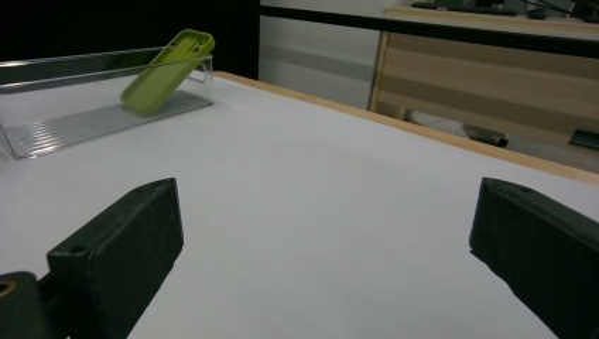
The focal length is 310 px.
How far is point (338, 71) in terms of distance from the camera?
1582 mm

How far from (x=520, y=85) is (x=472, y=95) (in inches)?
6.62

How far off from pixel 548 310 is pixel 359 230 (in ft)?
0.58

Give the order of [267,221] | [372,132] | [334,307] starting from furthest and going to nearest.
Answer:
[372,132] → [267,221] → [334,307]

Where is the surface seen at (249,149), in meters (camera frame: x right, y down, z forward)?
(-0.058, -0.023, 0.357)

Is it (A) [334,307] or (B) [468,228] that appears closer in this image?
(A) [334,307]

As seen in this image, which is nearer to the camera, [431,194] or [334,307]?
[334,307]

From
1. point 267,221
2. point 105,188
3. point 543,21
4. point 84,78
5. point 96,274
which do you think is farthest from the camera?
point 543,21

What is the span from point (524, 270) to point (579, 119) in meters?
1.43

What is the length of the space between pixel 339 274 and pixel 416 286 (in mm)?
50

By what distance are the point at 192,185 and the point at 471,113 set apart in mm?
1371

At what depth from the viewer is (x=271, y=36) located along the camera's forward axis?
1743 mm

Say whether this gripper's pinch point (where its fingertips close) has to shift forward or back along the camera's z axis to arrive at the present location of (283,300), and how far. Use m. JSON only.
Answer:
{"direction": "forward", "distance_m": 0.074}

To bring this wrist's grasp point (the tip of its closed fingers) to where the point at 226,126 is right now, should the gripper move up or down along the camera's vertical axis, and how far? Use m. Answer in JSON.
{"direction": "up", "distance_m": 0.064}

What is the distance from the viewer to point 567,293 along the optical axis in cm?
6.6

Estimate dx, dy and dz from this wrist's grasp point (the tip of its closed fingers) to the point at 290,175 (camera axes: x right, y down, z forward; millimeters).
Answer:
(-18, 0, 199)

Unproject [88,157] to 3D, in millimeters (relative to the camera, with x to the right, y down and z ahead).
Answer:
(-219, -12, 317)

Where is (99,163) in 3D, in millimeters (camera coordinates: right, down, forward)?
(-202, -6, 310)

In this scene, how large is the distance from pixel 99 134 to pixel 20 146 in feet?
0.23

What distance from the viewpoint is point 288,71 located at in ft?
5.79

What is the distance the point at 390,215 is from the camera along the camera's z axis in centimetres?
26.6

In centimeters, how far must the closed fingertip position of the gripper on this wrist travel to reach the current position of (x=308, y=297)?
10.6

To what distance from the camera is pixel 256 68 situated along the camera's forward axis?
1.60m

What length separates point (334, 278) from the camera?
0.20 m

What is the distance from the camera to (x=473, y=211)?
0.915 feet

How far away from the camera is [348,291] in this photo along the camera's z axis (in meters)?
0.20

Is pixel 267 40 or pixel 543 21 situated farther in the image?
pixel 267 40
